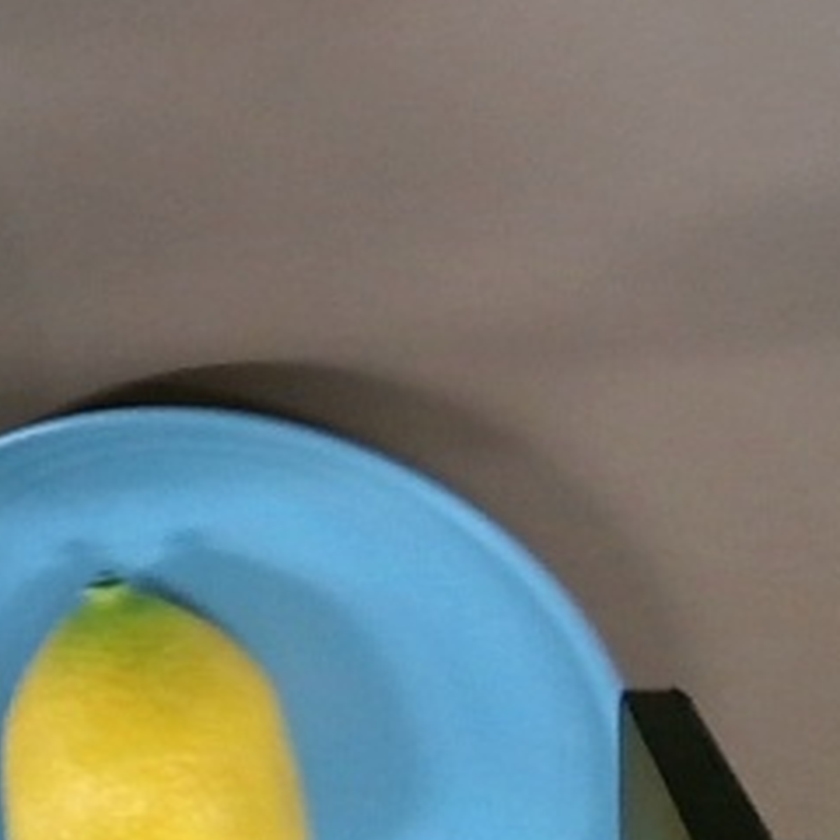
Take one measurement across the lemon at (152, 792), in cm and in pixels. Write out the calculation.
Physical span ≈ 5.9 cm
Edges: (6, 822), (294, 764)
Apparent span = √((294 − 6)² + (822 − 764)²) = 294 px
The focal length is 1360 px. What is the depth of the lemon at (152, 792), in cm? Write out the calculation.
Distance = focal length × physical span / apparent span = 1360 × 5.9 / 294 = 27.3 cm
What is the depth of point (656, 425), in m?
0.290
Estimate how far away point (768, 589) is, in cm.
29.9
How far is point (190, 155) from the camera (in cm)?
28.4
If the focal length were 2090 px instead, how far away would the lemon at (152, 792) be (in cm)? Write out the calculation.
Distance = focal length × physical span / apparent span = 2090 × 5.9 / 294 = 41.9 cm
